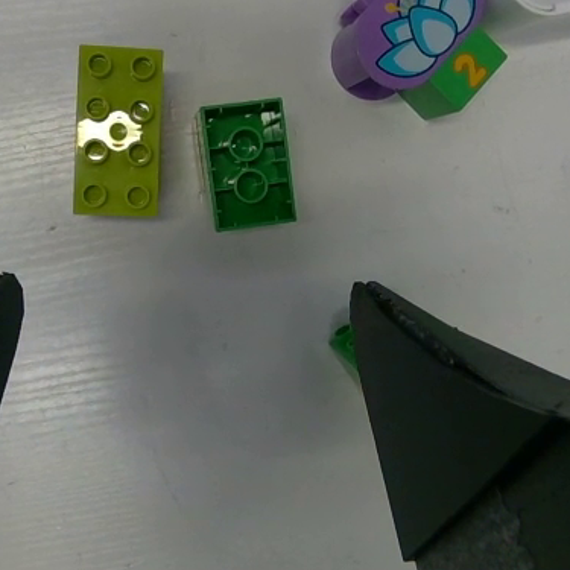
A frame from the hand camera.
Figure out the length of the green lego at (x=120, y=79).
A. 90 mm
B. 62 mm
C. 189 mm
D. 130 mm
B
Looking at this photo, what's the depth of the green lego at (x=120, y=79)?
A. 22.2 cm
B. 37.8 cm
A
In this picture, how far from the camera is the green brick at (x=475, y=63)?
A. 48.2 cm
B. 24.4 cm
B
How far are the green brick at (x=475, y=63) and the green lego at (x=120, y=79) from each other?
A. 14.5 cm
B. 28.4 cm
A
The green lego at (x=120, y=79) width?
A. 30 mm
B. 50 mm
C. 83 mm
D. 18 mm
A
